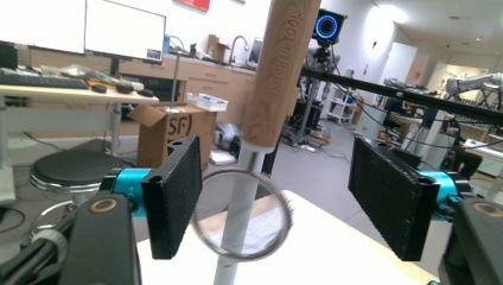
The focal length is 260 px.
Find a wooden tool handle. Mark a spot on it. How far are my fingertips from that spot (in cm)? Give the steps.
Where the fingertips would meet: at (273, 159), depth ≈ 11.4 cm
Wooden tool handle: at (292, 13), depth ≈ 12.8 cm
Ahead = object depth − fingertip depth = 12.8 − 11.4 = 1.4 cm
Right of the fingertips ≈ 1.1 cm
Down from the fingertips ≈ -7.2 cm
Distance = √(ahead² + right² + down²) = √(1.4² + 1.1² + (-7.2)²) = 7.4 cm
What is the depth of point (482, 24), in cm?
427.3
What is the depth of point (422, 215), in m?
0.070
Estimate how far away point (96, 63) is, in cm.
205.8
